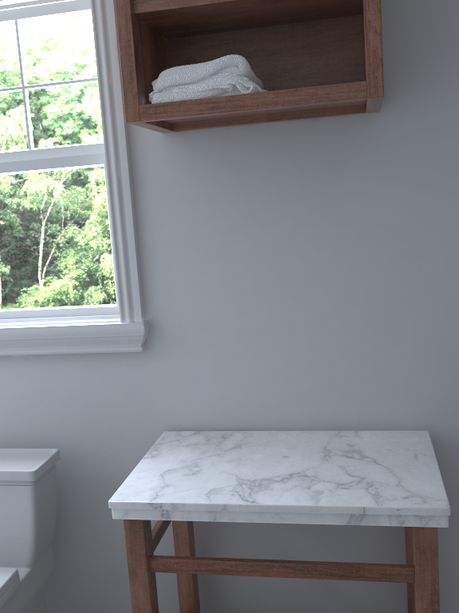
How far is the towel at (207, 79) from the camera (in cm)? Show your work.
Opposite edges: (148, 95), (262, 82)
True size ≈ 30.9 cm
Size in pixels = √((262 - 148)² + (95 - 82)²) = 115 px
Focal length ≈ 710 px
Distance from the camera = focal length · true size / size in pixels = 710 · 30.9 / 115 = 190.8 cm
